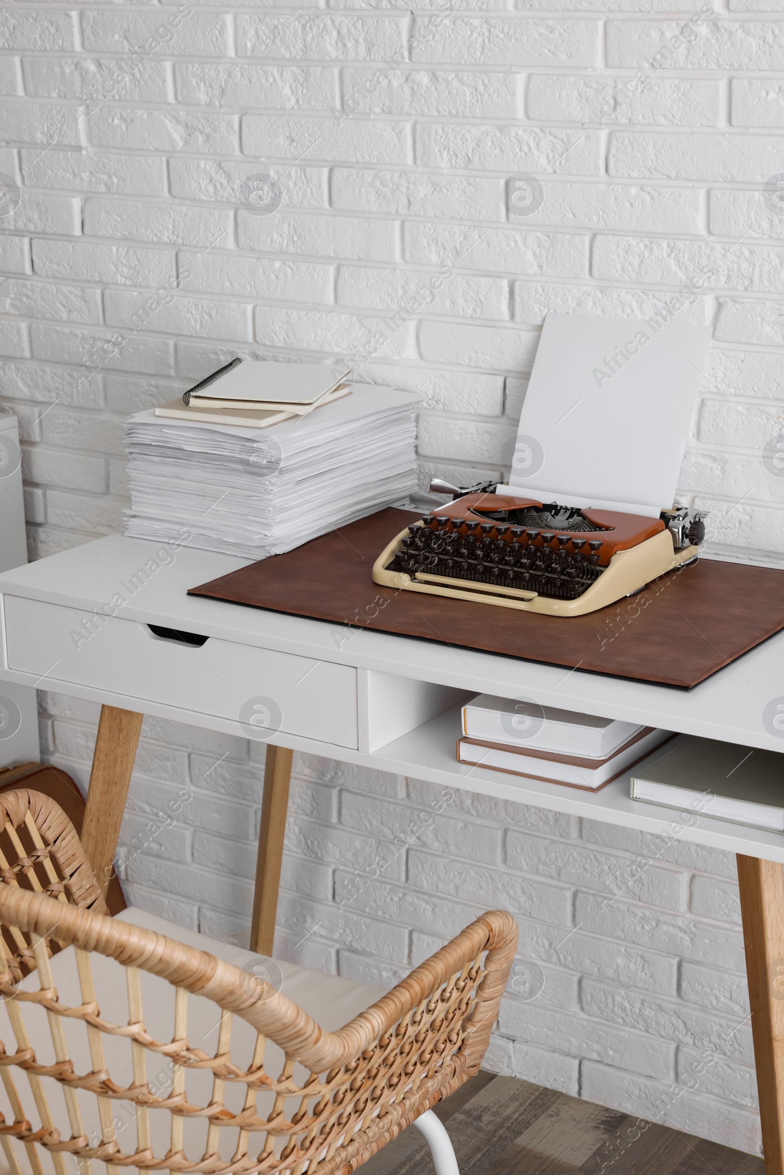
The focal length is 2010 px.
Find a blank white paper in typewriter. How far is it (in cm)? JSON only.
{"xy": [606, 413], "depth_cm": 229.4}
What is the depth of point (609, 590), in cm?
205.9
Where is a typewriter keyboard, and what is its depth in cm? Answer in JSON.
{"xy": [502, 555], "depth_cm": 210.1}
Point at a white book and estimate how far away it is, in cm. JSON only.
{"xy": [561, 761], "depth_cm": 195.7}
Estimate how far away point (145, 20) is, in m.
2.572
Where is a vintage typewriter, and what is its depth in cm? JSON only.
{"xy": [535, 551], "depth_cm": 208.9}
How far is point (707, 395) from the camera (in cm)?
229.1
